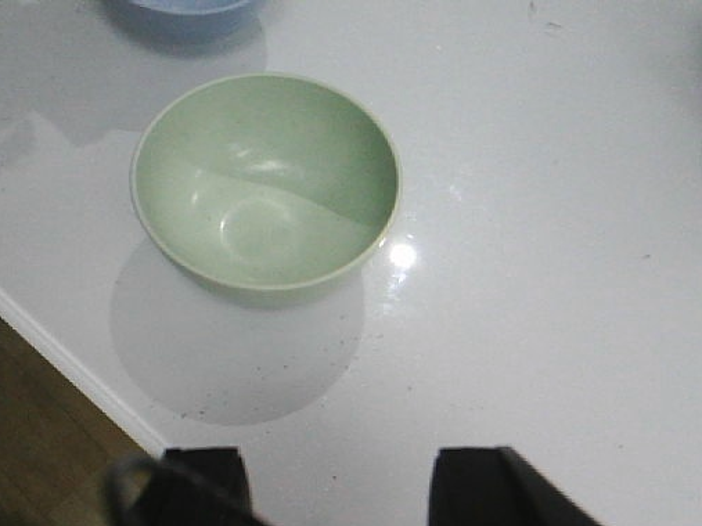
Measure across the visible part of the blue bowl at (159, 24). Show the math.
Actual size ≈ 7.8 cm
Edges: (128, 21), (251, 21)
Size in the image = 251 - 128 = 123 px
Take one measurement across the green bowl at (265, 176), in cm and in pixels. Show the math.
Actual size ≈ 12.8 cm
Edges: (132, 184), (398, 184)
Size in the image = 398 - 132 = 266 px
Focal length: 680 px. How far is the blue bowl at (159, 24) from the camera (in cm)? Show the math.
Depth = focal length · actual size / size in the image = 680 · 7.8 / 123 = 43.1 cm
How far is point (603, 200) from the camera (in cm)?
42.2
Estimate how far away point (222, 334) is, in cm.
36.4
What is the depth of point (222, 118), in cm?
36.9
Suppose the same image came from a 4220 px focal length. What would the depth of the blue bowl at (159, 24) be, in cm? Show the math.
Depth = focal length · actual size / size in the image = 4220 · 7.8 / 123 = 267.6 cm
